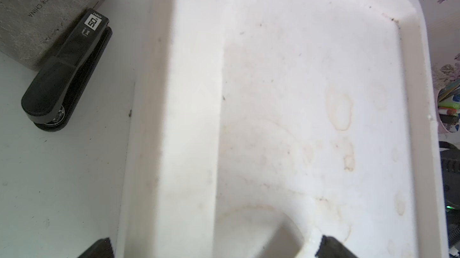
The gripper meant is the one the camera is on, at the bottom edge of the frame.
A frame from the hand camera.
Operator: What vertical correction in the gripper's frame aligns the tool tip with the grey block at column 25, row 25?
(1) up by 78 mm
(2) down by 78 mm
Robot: 1
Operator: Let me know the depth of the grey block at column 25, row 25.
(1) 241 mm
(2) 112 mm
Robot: 1
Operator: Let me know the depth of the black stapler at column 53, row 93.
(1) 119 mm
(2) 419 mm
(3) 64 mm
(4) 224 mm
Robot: 4
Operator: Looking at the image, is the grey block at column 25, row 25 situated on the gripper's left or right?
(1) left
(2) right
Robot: 1
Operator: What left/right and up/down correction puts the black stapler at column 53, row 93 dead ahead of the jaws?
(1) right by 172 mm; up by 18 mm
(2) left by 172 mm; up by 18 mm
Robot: 2
